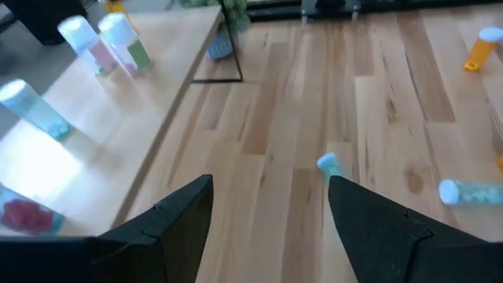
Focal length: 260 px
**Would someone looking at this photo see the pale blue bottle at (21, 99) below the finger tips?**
No.

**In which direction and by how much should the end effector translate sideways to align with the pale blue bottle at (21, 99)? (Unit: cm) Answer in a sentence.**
Laterally, the pale blue bottle at (21, 99) lies away from the gripper tips by 22.4 centimeters to the left.

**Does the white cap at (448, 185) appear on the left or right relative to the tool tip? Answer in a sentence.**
The lateral correction needed for the white cap at (448, 185) is to the right.

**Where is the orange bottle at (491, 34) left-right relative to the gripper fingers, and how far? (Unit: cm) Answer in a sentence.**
The lateral shift required before the jaws line up with the orange bottle at (491, 34) is 32.8 centimeters to the right.

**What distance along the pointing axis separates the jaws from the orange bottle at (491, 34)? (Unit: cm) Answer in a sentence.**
Looking down the gripper's axis, the fingertips are behind the orange bottle at (491, 34) by 29.6 centimeters.

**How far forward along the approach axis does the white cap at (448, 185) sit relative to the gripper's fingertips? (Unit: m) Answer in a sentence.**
The forward offset of the white cap at (448, 185) from the gripper's fingertips along the gripper's axis is 0.158 meters.

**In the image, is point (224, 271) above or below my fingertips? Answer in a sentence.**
Point (224, 271) appears below the fingertips in the image.

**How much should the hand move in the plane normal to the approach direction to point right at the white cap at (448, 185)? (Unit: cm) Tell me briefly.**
It's 21.2 centimeters to the right and 8.8 centimeters down.

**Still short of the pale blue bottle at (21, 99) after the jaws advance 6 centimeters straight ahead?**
yes

